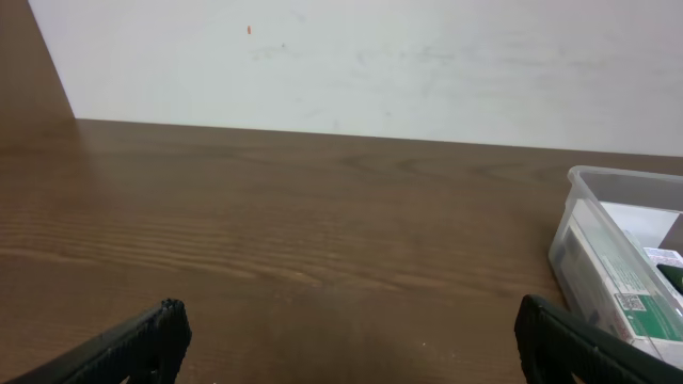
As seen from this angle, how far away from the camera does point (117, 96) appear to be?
2.041 ft

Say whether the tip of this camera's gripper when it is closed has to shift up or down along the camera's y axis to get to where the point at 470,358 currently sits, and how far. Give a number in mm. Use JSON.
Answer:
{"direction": "down", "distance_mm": 95}

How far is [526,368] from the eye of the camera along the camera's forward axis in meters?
0.083

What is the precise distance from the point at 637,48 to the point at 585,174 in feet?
1.109

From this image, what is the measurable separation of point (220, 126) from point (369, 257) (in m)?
0.422

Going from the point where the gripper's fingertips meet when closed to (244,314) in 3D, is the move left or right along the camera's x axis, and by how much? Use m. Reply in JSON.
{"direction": "left", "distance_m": 0.084}

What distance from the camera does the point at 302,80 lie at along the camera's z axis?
57.8 cm

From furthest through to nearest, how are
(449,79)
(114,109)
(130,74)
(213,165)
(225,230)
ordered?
1. (114,109)
2. (130,74)
3. (449,79)
4. (213,165)
5. (225,230)

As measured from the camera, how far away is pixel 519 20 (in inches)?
19.87

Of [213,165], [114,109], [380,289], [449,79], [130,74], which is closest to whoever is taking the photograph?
[380,289]

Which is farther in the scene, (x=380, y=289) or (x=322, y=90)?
(x=322, y=90)

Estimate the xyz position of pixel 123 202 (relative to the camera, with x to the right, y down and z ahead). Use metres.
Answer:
(-0.275, 0.011, 0.428)

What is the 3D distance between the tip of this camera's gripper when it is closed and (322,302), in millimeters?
224

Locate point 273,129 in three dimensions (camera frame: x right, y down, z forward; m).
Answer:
(-0.129, -0.115, 0.631)

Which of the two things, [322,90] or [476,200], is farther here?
[322,90]

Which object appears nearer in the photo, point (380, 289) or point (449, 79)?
point (380, 289)

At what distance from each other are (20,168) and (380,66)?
550 mm

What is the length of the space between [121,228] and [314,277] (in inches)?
9.06

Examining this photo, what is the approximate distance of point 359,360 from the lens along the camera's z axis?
0.866 feet

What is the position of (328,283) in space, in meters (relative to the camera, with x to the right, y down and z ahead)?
(-0.015, 0.086, 0.329)

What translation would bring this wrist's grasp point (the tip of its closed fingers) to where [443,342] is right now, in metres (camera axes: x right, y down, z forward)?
(0.081, 0.088, 0.184)

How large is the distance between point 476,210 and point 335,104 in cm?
29.9

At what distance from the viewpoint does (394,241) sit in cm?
38.2

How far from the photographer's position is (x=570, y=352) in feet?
0.212

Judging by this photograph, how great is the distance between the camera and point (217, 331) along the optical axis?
0.921 ft

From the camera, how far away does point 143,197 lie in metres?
0.438

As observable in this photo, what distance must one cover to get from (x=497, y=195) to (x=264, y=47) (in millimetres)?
422
